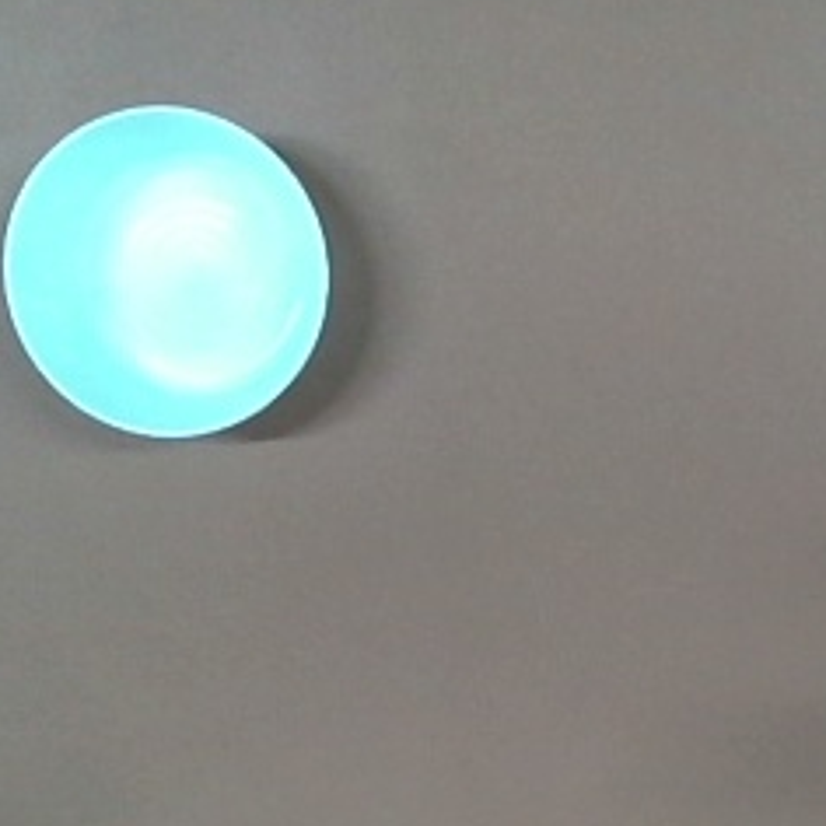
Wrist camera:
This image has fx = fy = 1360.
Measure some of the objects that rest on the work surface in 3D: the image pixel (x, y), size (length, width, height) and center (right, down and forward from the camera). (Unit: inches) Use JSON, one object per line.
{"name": "light blue bowl", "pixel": [166, 267], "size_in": [4.7, 4.6, 1.1], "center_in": [-3.6, -2.0, 21.3]}

